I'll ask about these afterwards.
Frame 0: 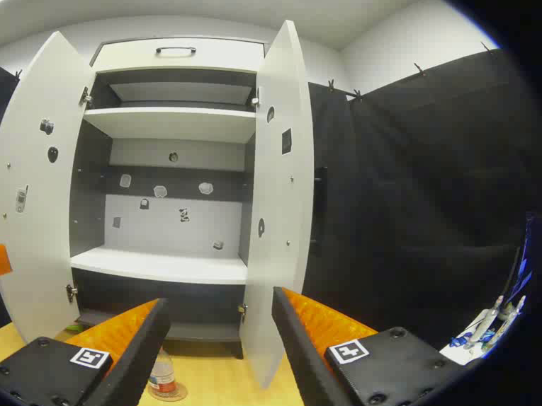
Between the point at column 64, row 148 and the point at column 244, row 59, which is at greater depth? Ranking the point at column 64, row 148 and the point at column 244, row 59 by depth, the farther comes out as the point at column 244, row 59.
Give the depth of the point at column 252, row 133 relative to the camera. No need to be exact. The estimated depth of the point at column 252, row 133 from the camera is 671 mm.
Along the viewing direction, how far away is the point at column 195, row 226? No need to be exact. The z-distance from the camera to the point at column 195, row 226 is 760 mm.
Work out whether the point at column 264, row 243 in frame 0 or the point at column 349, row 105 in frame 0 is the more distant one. Given the point at column 264, row 243 in frame 0 and the point at column 349, row 105 in frame 0, the farther one from the lens is the point at column 349, row 105 in frame 0.
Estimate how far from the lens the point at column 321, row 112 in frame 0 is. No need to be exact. The z-distance from the camera to the point at column 321, row 112 in frame 0 is 1151 mm.
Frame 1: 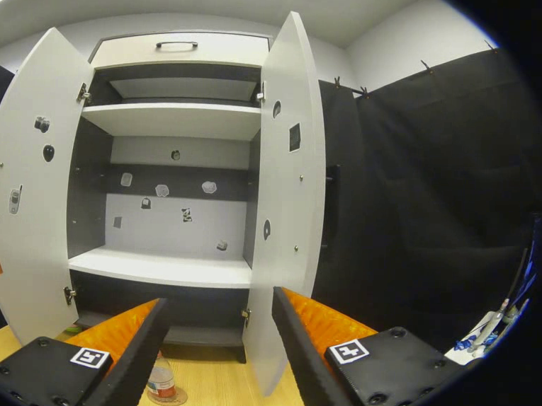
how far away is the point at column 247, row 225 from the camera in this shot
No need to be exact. The point at column 247, row 225 is at a depth of 723 mm.
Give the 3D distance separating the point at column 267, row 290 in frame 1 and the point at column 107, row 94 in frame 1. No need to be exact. The estimated distance from the point at column 107, row 94 in frame 1 to the point at column 267, row 290 in frame 1 is 753 mm.
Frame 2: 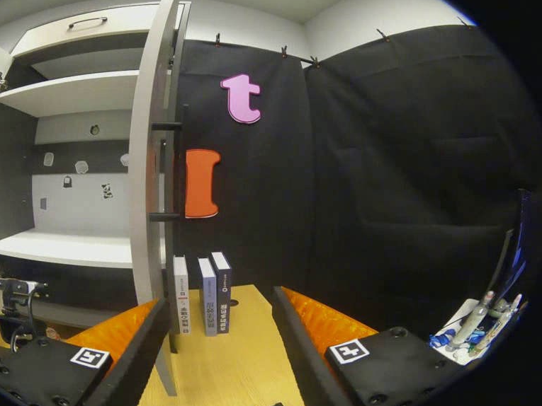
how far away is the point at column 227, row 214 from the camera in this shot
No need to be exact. The camera sees the point at column 227, row 214 at a depth of 917 mm.
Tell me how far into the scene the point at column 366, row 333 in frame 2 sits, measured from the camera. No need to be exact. The point at column 366, row 333 in frame 2 has a depth from the camera of 84 mm.
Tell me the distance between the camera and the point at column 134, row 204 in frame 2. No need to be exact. Measured from the camera, the point at column 134, row 204 in frame 2 is 162 mm away.
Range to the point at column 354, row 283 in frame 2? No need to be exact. The distance from the camera to the point at column 354, row 283 in frame 2 is 924 mm.
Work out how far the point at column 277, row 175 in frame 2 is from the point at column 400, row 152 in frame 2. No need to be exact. The Euclidean distance from the point at column 277, row 175 in frame 2 to the point at column 400, row 152 in frame 2 measures 561 mm.
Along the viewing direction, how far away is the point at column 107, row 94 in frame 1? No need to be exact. The z-distance from the camera to the point at column 107, row 94 in frame 1 is 484 mm.
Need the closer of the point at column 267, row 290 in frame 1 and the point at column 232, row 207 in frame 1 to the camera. Between the point at column 267, row 290 in frame 1 and the point at column 232, row 207 in frame 1, the one that comes first in depth is the point at column 267, row 290 in frame 1.
